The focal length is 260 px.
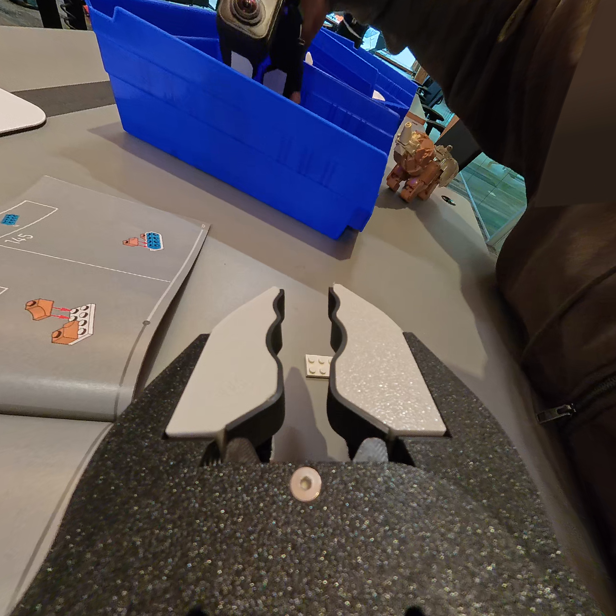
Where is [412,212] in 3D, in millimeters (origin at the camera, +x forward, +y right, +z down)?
(434, 176, -160)

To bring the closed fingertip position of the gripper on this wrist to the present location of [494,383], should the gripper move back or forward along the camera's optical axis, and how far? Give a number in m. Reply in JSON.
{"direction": "forward", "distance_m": 0.103}

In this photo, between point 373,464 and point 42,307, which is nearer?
point 373,464

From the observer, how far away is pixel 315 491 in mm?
50

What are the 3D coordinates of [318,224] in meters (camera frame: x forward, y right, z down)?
(0.292, 0.012, -0.094)

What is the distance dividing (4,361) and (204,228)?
16.0 centimetres

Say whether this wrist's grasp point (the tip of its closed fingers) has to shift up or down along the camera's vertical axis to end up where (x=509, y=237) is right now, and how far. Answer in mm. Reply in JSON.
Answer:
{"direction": "up", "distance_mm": 83}

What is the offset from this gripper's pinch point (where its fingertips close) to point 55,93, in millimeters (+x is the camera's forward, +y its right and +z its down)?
(138, -274, -225)

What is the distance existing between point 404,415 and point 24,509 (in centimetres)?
13.1

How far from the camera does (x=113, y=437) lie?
0.062 m

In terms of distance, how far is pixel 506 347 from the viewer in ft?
0.955

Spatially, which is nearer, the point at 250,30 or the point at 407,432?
the point at 407,432

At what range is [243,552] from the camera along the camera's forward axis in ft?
0.136

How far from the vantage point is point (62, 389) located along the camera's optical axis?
0.115 m

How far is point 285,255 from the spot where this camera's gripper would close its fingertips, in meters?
0.120

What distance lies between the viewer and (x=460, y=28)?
0.296 metres

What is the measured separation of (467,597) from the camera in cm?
3.8

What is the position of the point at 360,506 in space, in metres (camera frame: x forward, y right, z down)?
(0.047, 0.010, 0.036)

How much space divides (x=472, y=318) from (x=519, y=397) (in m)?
0.092

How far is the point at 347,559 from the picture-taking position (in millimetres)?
41

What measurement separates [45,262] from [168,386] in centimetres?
14.1

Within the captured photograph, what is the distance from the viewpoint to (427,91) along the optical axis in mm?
4028

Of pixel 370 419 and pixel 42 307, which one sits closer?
pixel 370 419

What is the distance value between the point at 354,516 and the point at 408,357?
0.164 feet

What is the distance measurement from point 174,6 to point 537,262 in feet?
1.595

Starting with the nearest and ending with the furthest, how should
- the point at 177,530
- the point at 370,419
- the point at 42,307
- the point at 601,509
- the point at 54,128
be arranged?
the point at 177,530
the point at 370,419
the point at 42,307
the point at 601,509
the point at 54,128

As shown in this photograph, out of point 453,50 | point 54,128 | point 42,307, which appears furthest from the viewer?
point 453,50
